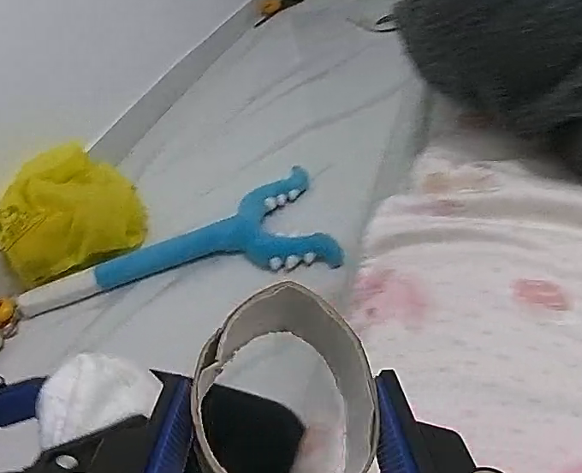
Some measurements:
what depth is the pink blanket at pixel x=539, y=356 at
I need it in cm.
20.6

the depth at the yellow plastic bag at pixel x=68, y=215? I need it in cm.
94.6

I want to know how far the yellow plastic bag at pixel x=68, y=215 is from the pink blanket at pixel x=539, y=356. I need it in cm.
91.7

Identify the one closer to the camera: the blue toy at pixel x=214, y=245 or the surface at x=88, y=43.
blue toy at pixel x=214, y=245

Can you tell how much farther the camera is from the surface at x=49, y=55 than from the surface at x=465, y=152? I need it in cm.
74.4

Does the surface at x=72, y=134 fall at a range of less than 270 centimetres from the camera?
yes

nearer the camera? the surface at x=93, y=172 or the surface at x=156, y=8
surface at x=93, y=172

